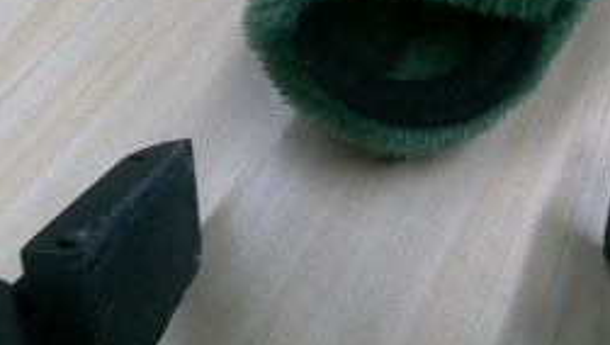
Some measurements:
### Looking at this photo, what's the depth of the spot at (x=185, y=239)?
Maybe 8.8 cm.

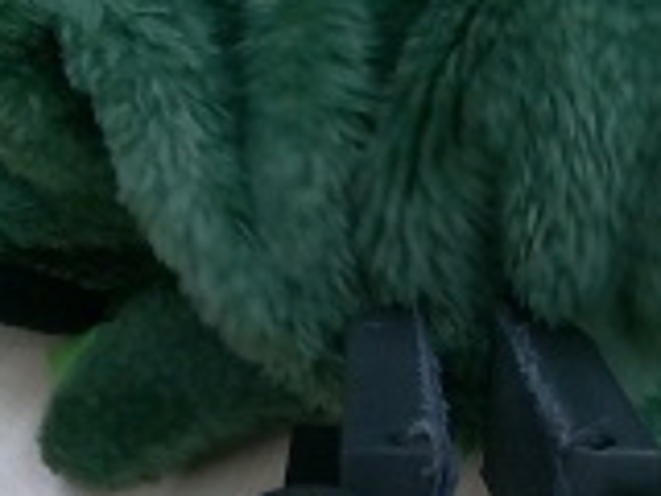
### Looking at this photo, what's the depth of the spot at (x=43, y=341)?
Maybe 15.1 cm.

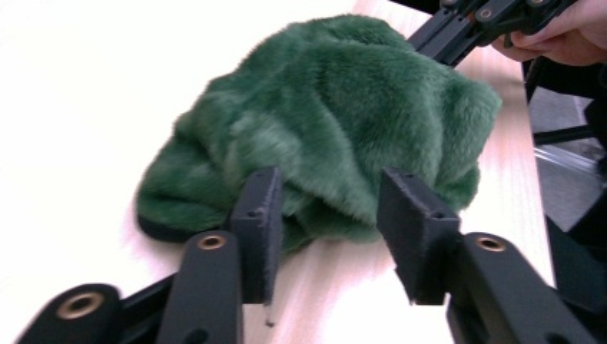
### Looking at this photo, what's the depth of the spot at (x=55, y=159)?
Maybe 17.8 cm.

